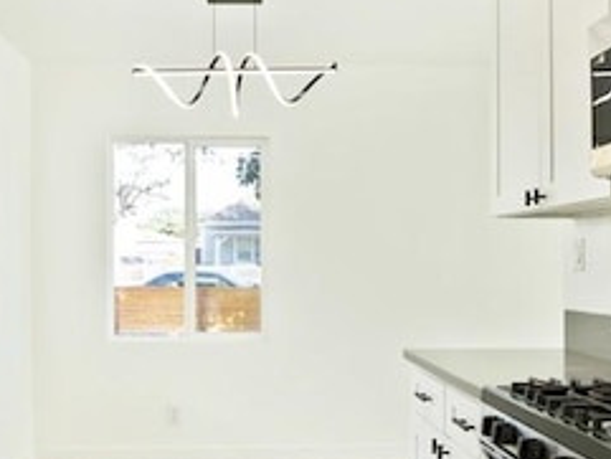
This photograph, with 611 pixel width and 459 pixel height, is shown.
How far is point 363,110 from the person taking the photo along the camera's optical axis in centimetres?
547

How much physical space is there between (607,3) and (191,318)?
148 inches

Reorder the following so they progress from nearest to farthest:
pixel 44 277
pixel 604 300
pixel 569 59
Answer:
pixel 569 59
pixel 604 300
pixel 44 277

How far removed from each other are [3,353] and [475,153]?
3.12 meters

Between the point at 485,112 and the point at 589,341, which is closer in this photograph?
the point at 589,341

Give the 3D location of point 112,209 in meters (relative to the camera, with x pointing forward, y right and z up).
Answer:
(5.37, -1.23, 0.13)

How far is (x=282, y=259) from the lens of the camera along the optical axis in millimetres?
5432

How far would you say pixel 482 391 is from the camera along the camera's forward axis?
230 centimetres

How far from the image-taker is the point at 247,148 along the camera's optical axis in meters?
5.49

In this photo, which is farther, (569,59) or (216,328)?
(216,328)

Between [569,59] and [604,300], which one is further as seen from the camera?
[604,300]

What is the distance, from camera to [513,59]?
2.94 meters

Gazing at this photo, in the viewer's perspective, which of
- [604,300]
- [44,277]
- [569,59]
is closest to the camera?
[569,59]

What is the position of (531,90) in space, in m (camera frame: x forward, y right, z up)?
(2.78, 0.73, 0.46)

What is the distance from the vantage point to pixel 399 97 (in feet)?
18.0

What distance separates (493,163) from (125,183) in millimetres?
2898

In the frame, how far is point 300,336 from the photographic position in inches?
214

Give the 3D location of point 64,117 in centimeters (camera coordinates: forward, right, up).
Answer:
(532, -153, 71)

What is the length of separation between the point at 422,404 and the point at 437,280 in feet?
7.63

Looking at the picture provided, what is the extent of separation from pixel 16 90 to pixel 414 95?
8.12 feet

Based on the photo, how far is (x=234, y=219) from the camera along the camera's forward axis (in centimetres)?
548

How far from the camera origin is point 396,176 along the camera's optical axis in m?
5.49

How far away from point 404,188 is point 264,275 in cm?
105
